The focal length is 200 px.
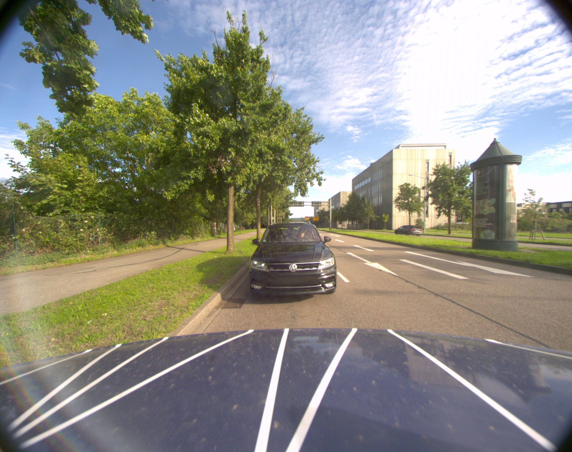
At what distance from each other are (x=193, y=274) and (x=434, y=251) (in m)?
11.5

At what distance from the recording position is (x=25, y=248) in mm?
6137

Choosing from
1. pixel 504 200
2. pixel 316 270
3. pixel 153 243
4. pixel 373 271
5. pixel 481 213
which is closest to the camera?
pixel 316 270

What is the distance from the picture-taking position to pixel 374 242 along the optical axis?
17.1 metres

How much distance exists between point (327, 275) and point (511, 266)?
7.47 meters

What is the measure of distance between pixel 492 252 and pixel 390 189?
5648cm

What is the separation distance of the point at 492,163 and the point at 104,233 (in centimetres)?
1770

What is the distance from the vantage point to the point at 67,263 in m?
7.09

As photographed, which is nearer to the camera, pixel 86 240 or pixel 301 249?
pixel 301 249

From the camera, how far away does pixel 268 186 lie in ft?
70.3

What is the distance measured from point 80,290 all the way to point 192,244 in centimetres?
1097

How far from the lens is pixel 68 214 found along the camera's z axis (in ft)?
29.8

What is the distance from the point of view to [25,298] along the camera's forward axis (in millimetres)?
4253

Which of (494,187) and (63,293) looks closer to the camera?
(63,293)

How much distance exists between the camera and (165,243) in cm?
1303

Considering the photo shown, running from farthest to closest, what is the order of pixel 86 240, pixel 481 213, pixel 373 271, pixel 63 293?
pixel 481 213 → pixel 86 240 → pixel 373 271 → pixel 63 293

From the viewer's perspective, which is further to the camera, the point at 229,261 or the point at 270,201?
the point at 270,201

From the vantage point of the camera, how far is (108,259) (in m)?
8.49

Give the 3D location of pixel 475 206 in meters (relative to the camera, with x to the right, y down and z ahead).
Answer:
(9.59, -1.11, 10.24)

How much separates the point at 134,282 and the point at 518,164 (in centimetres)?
1556

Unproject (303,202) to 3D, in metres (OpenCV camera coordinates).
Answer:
(3.53, -5.73, 44.73)

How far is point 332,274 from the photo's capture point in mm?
3965

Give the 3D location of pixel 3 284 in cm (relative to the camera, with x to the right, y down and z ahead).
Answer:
(-709, 140, 502)
